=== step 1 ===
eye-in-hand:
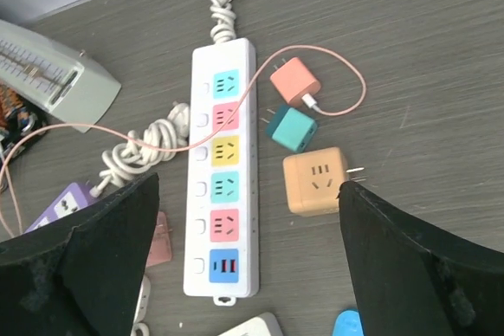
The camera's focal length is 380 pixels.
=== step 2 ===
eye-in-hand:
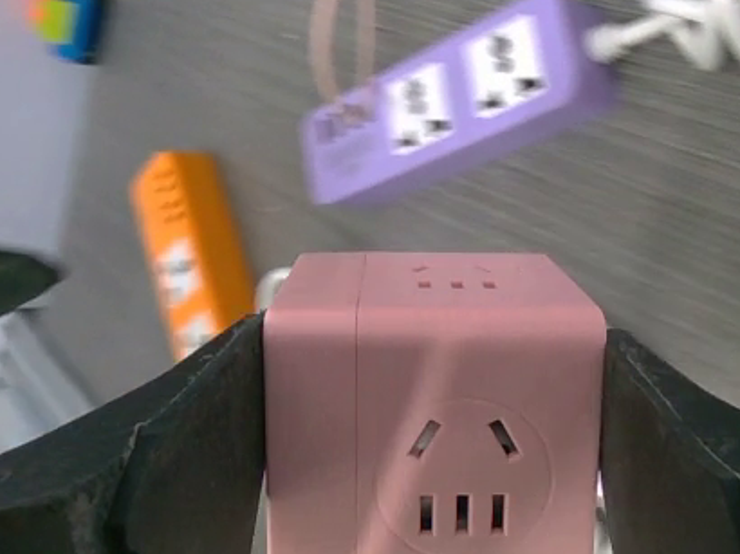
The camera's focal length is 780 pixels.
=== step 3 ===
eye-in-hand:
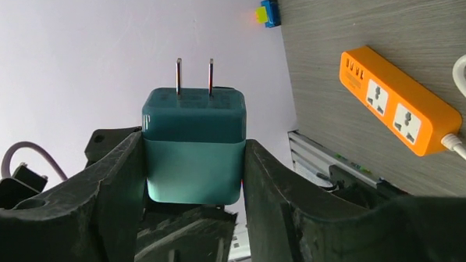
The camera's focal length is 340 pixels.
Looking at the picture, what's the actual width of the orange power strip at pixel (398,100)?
56 mm.

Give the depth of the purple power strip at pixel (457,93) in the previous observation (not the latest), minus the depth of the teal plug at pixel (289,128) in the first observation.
-80 mm.

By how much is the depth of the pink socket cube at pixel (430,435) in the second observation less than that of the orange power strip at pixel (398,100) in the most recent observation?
217 mm.

